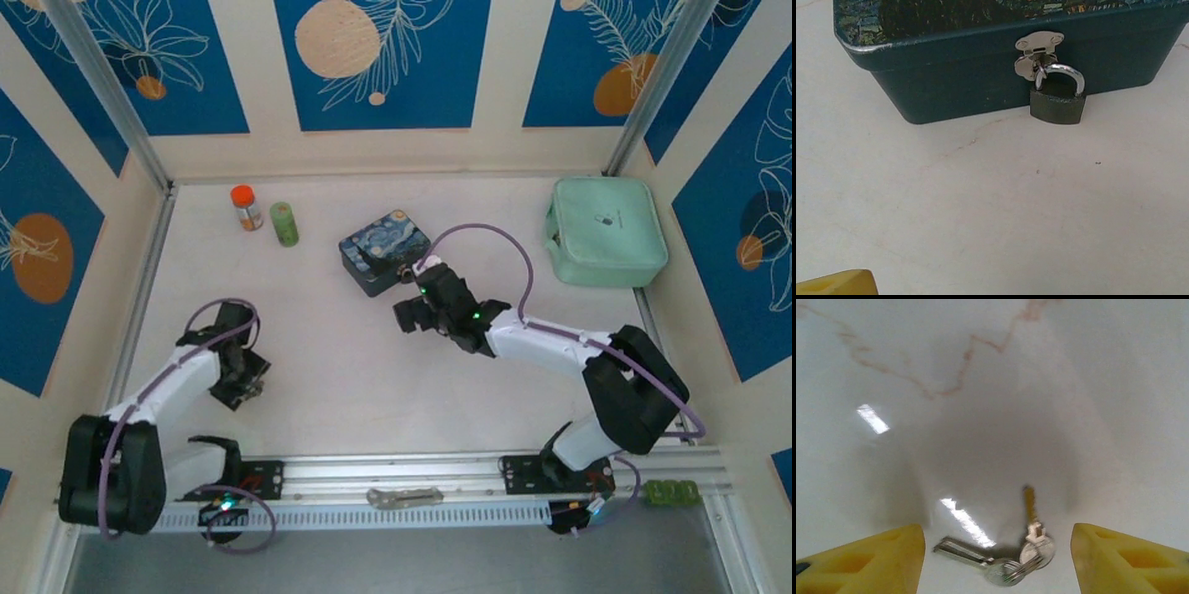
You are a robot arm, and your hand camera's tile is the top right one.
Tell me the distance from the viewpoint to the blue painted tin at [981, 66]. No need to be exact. 17 cm
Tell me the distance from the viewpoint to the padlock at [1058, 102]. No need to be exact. 19 cm
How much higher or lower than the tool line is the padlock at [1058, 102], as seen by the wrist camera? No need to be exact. 2 cm up
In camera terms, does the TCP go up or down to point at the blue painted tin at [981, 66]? up
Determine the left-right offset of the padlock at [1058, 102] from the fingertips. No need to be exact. 1 cm right
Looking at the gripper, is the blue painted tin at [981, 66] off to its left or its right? left
